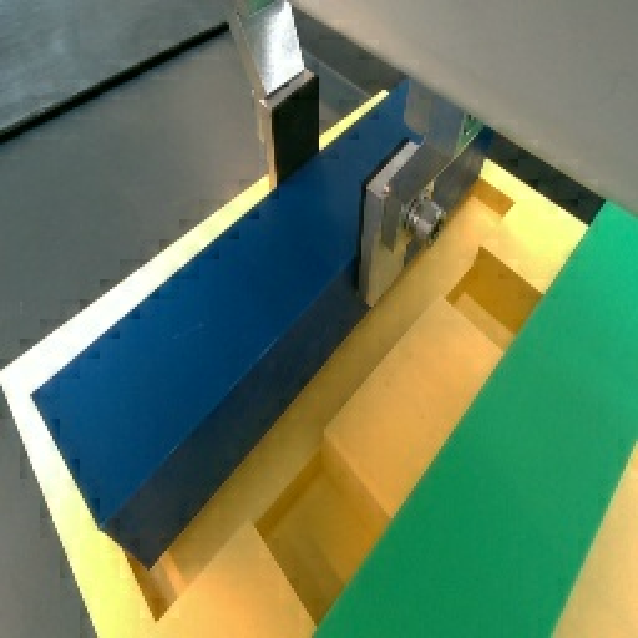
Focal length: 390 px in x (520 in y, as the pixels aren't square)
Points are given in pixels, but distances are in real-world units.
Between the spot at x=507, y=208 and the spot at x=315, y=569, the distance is 6 in.
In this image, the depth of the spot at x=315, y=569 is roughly 5 in.
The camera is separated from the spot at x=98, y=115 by 13 in.
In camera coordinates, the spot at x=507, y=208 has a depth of 8 in.
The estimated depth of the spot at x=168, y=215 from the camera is 11 in.
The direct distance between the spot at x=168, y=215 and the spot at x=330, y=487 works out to 7 in.
